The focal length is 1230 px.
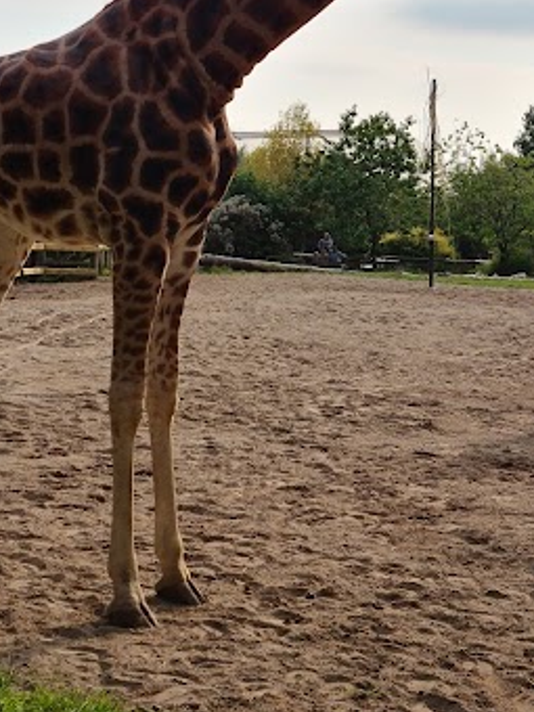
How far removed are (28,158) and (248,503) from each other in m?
2.57

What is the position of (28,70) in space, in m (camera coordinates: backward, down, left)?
(-5.26, -1.25, 1.04)

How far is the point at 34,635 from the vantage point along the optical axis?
15.7ft

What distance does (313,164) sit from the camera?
36190 millimetres

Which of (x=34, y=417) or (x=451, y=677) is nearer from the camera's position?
(x=451, y=677)

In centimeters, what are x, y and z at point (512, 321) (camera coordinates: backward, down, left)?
(-1717, -49, -336)

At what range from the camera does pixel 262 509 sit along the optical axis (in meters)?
6.78

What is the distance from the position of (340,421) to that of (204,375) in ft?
7.25

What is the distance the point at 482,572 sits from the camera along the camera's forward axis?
582 centimetres

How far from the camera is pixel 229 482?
7.38 m

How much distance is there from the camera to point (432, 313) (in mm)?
18077

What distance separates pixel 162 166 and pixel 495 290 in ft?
62.3

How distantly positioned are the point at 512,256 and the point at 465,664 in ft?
100

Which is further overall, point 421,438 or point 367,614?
point 421,438

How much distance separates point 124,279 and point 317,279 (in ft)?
64.8

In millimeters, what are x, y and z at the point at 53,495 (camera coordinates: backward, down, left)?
(-6854, 769, 1184)

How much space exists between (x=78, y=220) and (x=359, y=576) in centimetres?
203

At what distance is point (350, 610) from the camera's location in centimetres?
521

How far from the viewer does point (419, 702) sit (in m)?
4.28

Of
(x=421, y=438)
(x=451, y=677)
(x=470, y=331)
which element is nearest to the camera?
(x=451, y=677)

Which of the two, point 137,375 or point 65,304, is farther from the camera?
point 65,304

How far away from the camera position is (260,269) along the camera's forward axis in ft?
95.0

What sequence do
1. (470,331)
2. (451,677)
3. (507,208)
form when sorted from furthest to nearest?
1. (507,208)
2. (470,331)
3. (451,677)
